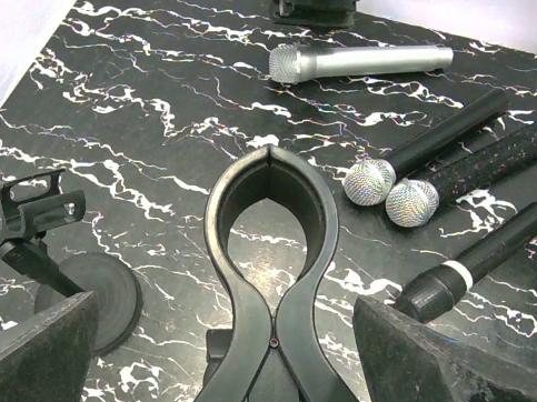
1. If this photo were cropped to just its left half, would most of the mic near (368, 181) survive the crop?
no
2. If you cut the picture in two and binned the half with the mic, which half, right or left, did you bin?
right
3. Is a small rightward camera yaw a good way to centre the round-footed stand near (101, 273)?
no
